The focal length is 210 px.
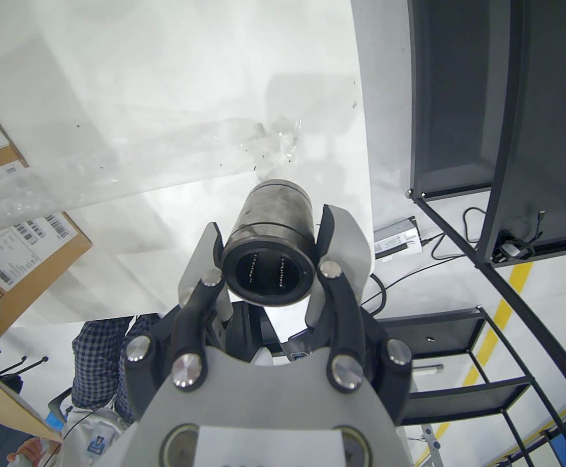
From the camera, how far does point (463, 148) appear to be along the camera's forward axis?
26.34 inches

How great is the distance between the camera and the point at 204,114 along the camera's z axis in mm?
175

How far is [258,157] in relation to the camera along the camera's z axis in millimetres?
193

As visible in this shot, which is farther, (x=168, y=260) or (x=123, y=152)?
(x=168, y=260)

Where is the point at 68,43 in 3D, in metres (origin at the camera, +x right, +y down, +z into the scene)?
(-0.164, -0.147, 0.149)

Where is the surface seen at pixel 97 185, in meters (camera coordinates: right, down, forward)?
(-0.192, -0.043, 0.222)

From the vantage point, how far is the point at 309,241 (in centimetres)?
10.4

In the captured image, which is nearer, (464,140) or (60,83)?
(60,83)

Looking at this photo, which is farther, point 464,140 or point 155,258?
point 464,140

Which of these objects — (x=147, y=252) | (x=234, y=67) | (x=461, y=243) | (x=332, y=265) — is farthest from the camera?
(x=461, y=243)

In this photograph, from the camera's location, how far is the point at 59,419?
76.4cm

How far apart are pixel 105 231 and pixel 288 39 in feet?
0.933

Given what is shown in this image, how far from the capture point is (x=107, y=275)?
0.998 feet

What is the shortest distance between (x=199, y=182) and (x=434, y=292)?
1.322 metres

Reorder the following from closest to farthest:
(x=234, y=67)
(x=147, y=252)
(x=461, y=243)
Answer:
(x=234, y=67)
(x=147, y=252)
(x=461, y=243)

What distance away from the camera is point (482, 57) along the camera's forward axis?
52.2 cm

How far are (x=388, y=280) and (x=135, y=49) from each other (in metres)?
1.205

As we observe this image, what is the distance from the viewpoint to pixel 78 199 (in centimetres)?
23.4

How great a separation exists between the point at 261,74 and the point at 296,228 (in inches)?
5.11

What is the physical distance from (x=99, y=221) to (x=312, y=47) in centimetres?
28.8

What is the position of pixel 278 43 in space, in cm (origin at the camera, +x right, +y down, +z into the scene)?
(0.4, -13.1, 14.4)

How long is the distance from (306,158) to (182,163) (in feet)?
0.388

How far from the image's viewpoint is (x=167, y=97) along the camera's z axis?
0.169 meters
